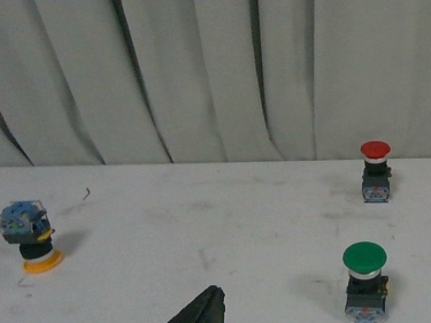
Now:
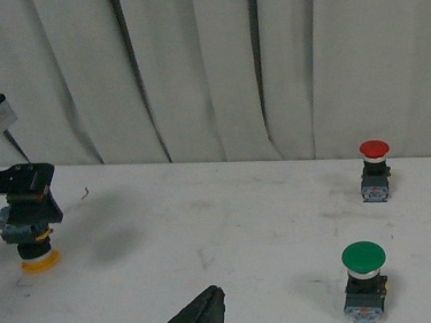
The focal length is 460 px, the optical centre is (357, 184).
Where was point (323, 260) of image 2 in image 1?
[324, 260]
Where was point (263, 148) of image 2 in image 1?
[264, 149]
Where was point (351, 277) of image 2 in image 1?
[352, 278]
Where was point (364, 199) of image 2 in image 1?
[365, 199]
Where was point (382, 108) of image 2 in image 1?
[383, 109]
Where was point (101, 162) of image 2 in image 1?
[102, 163]
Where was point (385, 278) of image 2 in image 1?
[386, 279]
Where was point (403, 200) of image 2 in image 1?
[404, 201]
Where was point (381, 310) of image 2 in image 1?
[381, 311]
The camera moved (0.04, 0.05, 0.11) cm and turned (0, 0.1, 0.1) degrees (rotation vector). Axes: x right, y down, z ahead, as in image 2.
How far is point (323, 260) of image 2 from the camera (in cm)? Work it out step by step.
Same point in image 1: (324, 260)
Lens distortion: small
Corrected for the turn = (324, 260) rotated by (0, -0.1, -0.1) degrees = (323, 260)
Shift in x = 323 - 323 = 0 px, too small to triangulate
Depth by eye: about 50.8 cm
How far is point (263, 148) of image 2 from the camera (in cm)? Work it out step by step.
Same point in image 1: (264, 149)
Lens distortion: small
Corrected for the turn = (264, 149) rotated by (0, -0.1, -0.1) degrees = (263, 149)
Shift in y = 149 - 148 = 1 px, too small to triangulate
Depth by eye: about 69.0 cm
